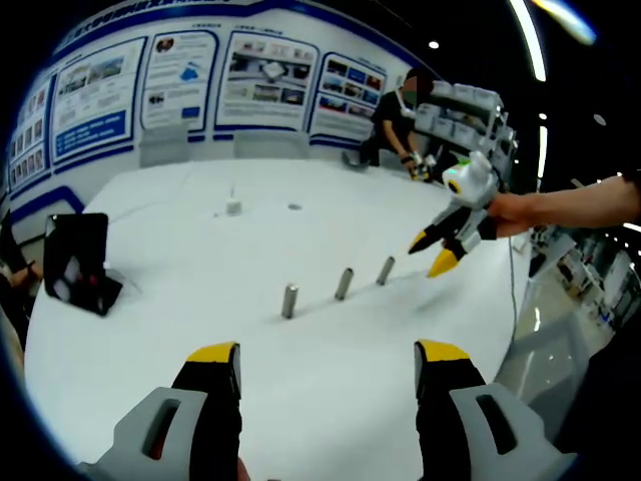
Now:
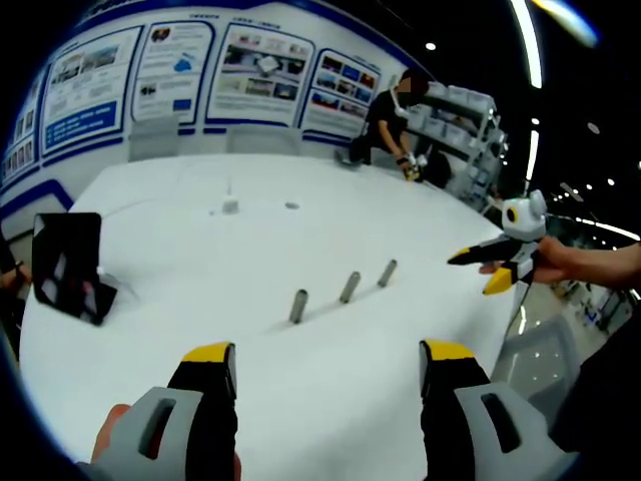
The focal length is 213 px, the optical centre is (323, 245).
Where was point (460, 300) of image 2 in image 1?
[464, 298]
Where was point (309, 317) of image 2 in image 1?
[302, 312]
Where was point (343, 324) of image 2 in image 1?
[336, 320]
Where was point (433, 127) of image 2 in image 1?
[441, 127]
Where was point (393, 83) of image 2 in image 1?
[398, 84]
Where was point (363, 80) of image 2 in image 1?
[369, 82]
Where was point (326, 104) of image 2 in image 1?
[333, 108]
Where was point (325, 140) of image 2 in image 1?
[334, 144]
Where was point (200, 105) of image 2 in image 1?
[209, 113]
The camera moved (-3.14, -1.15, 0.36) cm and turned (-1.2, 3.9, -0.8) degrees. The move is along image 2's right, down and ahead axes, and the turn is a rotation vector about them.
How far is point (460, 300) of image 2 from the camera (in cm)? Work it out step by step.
Match in image 1: (464, 298)
Lens distortion: too large to triangulate
Depth: about 40.0 cm
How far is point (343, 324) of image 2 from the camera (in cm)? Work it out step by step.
Match in image 1: (336, 320)
Lens distortion: small
With the camera's turn undone = (336, 320) rotated by (1.2, -3.9, 0.8) degrees = (320, 315)
Parallax in x = 320 - 343 = -23 px
Pixels from centre = 320 - 323 = -3 px
Depth = (focal length * move right - pixels from centre * move ahead) / parallax = (213 * (-3.14) - (-3) * 0.36) / (-23) = (-668.82 - (-1.08)) / (-23) = -667.74 / (-23) = 29.0 cm
